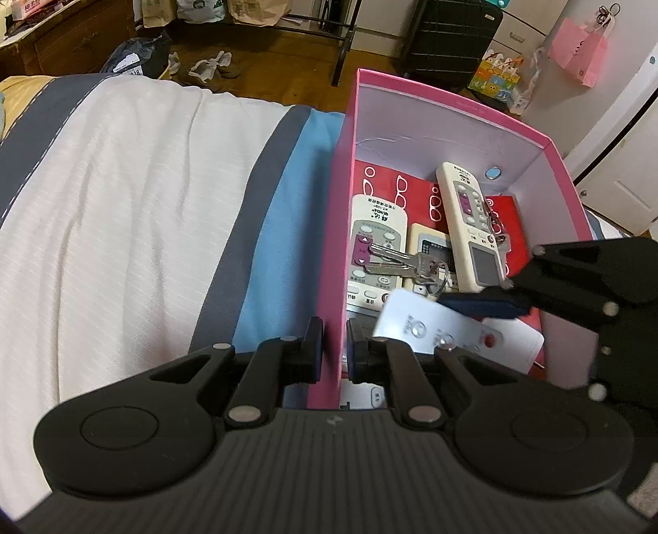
- Which is further off, the red sheet seen at [391, 185] or the pink box seen at [452, 107]? Tell me briefly.
- The red sheet, I'd say.
- What depth does the camera see the suitcase seen at [452, 37] at? Tell me briefly.
- Roughly 100.3 cm from the viewpoint.
- What is the depth separation between the bed seen at [123, 197] and point [178, 105], the farther of the two? Tell me briefly.
- 7.4 cm more distance.
- Distance from camera to the smaller grey-screened remote seen at [432, 250]: does it exceed 40 cm? Yes or no?
- no
- Which object lies further away from the lens, point [508, 261] or point [537, 70]? Tell me briefly.
- Point [537, 70] is further.
